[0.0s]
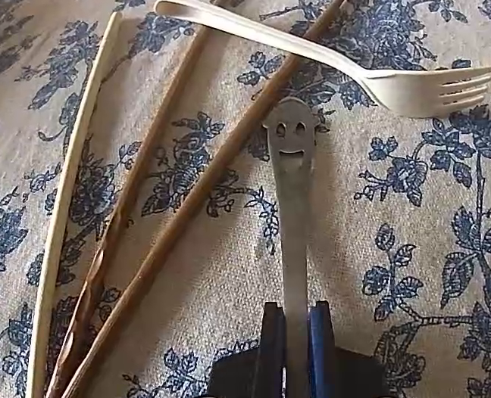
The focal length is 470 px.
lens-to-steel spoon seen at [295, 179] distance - 15.0 centimetres.
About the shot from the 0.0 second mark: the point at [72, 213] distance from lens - 15.9 centimetres.
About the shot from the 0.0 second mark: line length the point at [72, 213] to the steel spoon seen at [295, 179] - 7.9 centimetres.
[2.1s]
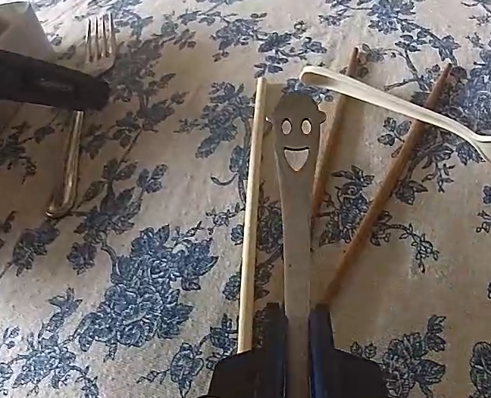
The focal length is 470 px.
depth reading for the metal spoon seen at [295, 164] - 15.7 centimetres.
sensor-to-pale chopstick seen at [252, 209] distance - 21.7 centimetres.
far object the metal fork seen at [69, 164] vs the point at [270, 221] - The metal fork seen at [69, 164].
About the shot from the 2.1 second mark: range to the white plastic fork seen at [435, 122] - 21.6 centimetres.
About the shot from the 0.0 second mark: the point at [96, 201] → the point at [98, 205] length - 0.2 centimetres.
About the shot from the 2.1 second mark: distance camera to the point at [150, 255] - 21.6 centimetres.
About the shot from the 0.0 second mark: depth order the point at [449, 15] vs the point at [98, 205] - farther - The point at [449, 15].
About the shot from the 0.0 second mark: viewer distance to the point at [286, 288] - 12.9 centimetres.
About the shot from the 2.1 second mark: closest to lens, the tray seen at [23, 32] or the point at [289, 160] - The point at [289, 160].
